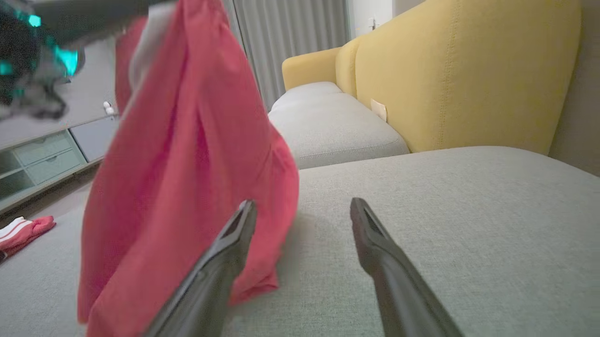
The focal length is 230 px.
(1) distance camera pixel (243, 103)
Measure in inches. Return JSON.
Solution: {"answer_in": 7.4}
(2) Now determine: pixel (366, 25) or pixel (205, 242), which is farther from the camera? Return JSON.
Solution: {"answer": "pixel (366, 25)"}
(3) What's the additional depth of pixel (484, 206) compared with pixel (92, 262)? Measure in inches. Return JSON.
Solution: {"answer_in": 3.6}
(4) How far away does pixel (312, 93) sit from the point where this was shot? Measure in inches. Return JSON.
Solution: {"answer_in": 73.9}
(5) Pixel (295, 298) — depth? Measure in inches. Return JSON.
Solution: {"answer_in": 7.7}
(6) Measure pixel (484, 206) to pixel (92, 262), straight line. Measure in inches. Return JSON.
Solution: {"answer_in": 15.4}
